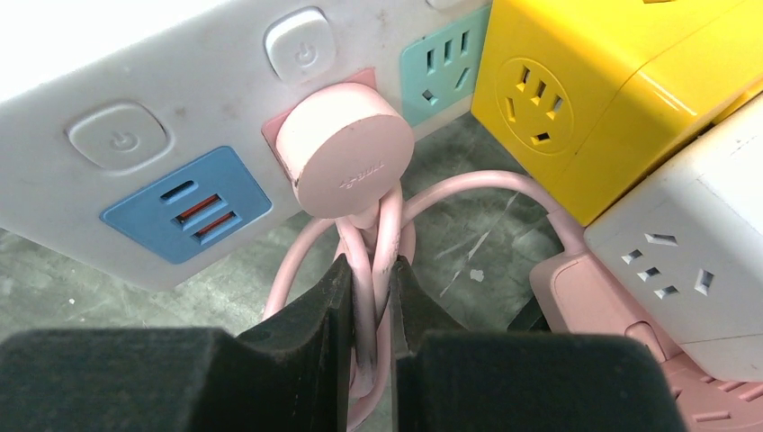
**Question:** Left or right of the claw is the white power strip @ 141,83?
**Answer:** Looks like left.

